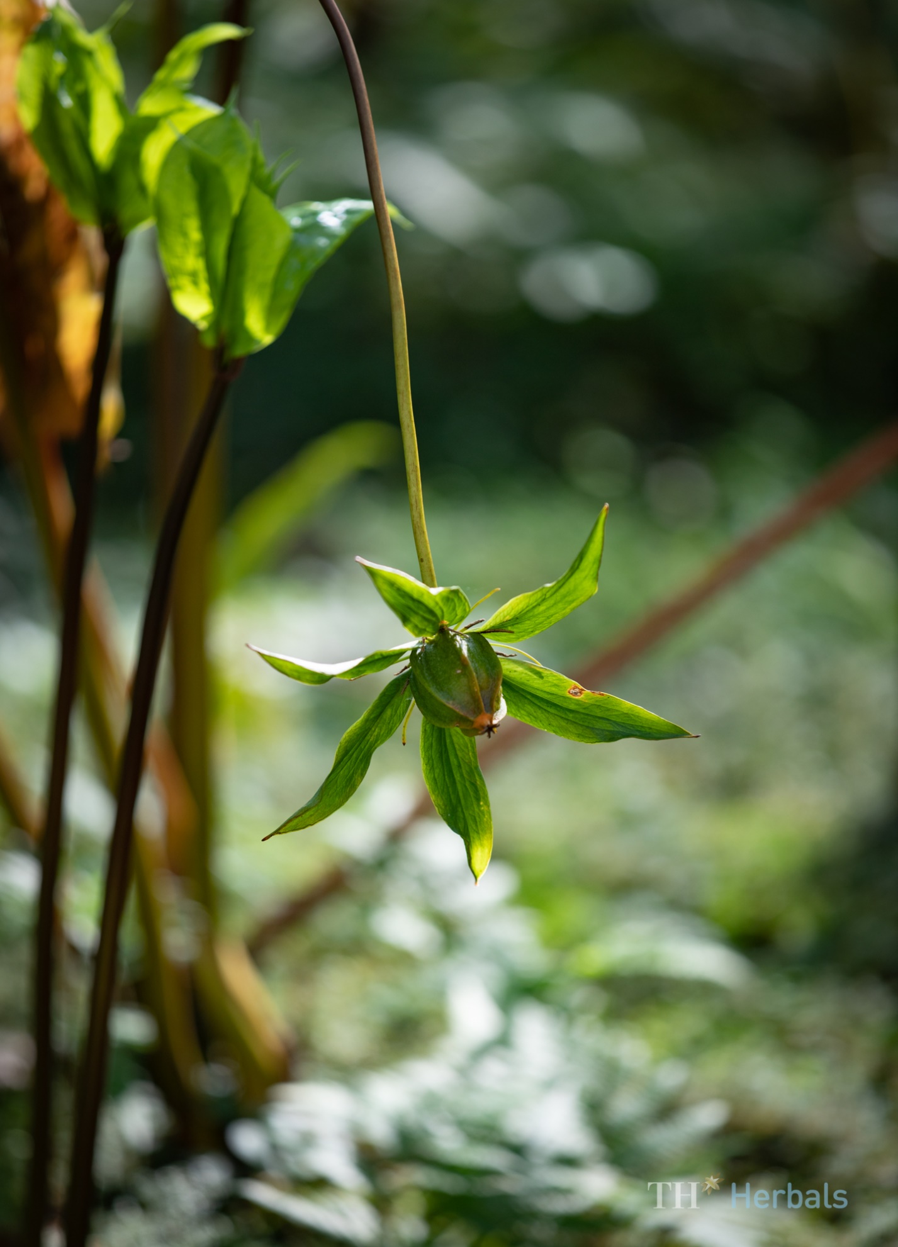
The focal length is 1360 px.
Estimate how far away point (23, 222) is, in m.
0.344
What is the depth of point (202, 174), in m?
0.264
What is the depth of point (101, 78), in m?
0.277
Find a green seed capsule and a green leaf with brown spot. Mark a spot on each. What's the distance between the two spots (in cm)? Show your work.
Green seed capsule: pixel (458, 681), depth ≈ 23.8 cm
Green leaf with brown spot: pixel (578, 708), depth ≈ 25.0 cm
Gap across the image ≈ 2.3 cm
Depth gap = 25.0 − 23.8 = 1.2 cm
Distance = √(gap across the image² + depth gap²) = √(2.3² + 1.2²) = 2.6 cm
